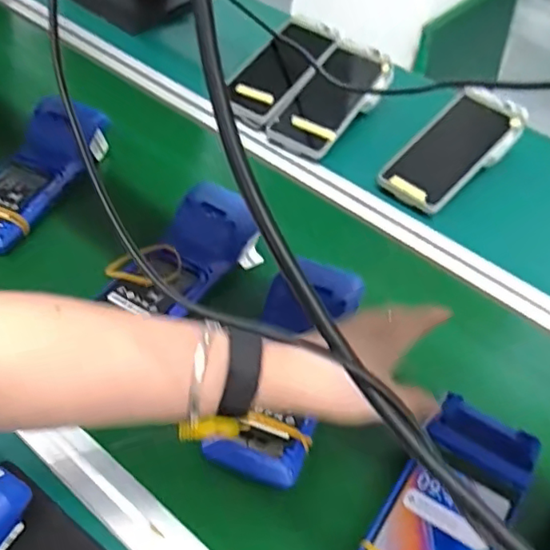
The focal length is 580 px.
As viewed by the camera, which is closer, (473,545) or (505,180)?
(473,545)

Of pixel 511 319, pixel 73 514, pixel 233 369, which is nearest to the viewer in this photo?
pixel 233 369

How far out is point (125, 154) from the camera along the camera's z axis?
696 mm

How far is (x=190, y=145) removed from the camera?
71.0 centimetres

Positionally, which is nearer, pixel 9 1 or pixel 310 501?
pixel 310 501

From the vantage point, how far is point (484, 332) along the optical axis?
2.165 feet

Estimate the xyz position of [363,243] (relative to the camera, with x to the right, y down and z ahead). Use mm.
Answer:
(99, -31, 721)

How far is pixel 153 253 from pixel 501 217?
49.0 cm

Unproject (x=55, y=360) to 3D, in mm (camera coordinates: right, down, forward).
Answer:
(-120, 46, 296)

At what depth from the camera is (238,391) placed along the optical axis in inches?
13.06

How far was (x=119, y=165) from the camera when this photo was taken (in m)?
0.696

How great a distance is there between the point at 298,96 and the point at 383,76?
11.3 centimetres

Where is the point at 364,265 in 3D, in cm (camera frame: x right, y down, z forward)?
(10.1, -0.5, 71.6)

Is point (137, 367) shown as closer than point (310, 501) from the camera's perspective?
Yes

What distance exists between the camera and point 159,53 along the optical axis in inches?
34.69

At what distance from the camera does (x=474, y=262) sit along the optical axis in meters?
0.688

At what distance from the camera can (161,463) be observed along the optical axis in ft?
1.421

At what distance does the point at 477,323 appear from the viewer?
2.175 feet

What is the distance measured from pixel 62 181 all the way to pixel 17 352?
37.2cm

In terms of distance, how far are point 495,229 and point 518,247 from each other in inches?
1.71

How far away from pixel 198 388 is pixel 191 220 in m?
0.292

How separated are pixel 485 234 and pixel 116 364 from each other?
0.662 metres

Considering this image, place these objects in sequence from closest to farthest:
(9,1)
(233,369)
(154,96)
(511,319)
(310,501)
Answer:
(233,369) → (310,501) → (511,319) → (154,96) → (9,1)
